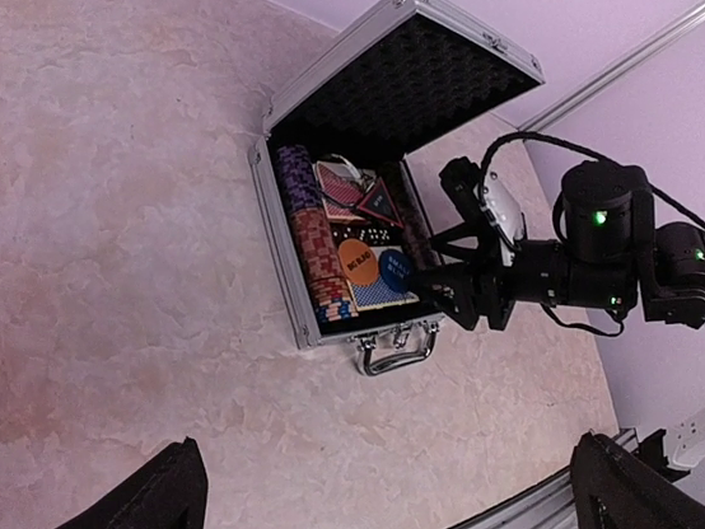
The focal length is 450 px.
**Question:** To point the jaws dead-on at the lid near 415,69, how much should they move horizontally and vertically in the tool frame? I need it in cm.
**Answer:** Right 3.0 centimetres, then up 6.4 centimetres

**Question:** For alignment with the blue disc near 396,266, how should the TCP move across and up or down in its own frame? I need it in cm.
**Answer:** Right 1.6 centimetres, then down 13.4 centimetres

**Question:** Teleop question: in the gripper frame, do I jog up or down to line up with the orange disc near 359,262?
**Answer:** Down

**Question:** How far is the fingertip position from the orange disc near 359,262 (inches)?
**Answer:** 13.4 inches

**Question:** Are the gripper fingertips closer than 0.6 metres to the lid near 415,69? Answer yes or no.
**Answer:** Yes

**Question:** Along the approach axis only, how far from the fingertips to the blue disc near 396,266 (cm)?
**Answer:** 34.6 centimetres

